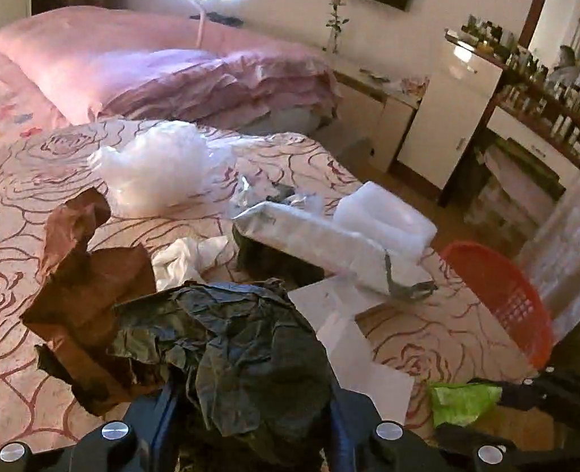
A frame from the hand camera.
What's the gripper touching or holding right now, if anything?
a dark crumpled bag-like wad
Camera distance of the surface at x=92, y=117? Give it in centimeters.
about 53.9 cm
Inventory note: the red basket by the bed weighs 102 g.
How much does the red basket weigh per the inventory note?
The red basket weighs 102 g.
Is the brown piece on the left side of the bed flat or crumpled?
crumpled
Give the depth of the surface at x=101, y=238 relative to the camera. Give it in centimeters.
about 24.0 cm
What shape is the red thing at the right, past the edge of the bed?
It looks rounded, with a curved rim.
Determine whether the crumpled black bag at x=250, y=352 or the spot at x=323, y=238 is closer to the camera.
the crumpled black bag
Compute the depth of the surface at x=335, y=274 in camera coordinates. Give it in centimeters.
about 23.0 cm
